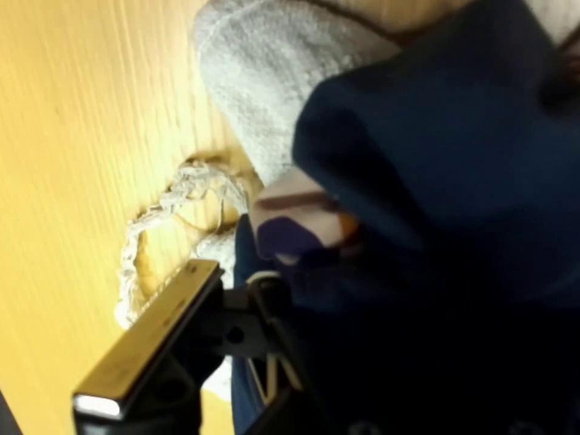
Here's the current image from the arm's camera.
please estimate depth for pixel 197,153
21.1 centimeters
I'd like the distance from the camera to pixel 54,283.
27.5 centimeters
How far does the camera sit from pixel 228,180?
21.0 centimeters
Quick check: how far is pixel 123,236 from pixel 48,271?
6.8 centimeters
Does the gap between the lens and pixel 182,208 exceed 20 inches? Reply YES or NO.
NO
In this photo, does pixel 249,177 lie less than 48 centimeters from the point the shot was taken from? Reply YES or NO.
YES
